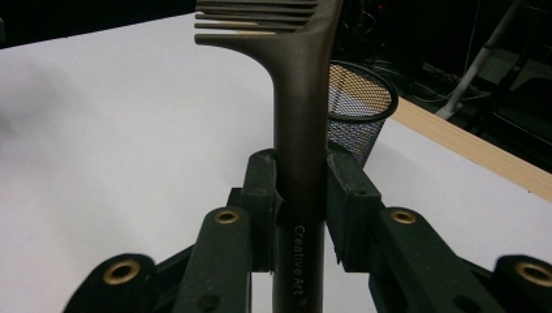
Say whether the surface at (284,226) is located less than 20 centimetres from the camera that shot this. yes
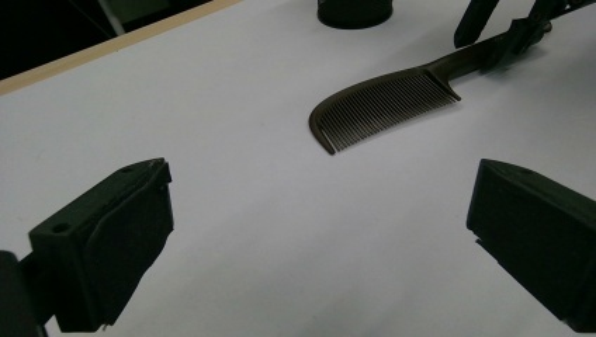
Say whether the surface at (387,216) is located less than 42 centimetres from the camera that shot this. yes
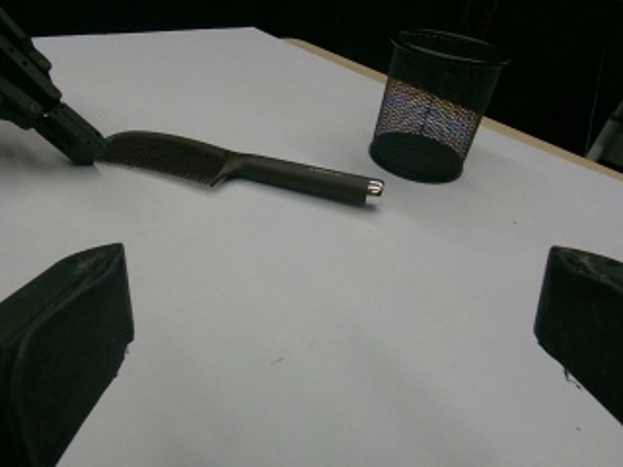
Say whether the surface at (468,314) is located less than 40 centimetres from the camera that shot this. yes
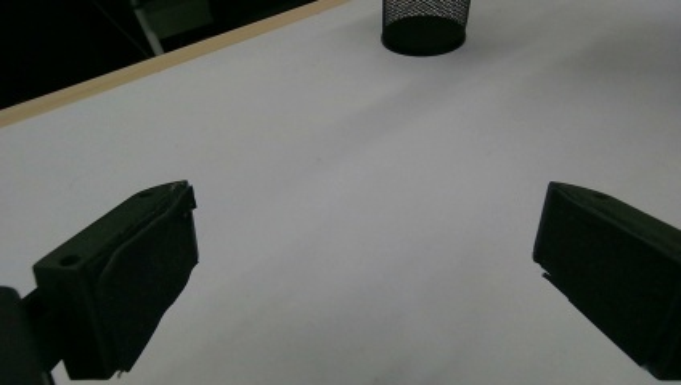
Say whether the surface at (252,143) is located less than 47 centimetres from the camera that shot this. yes
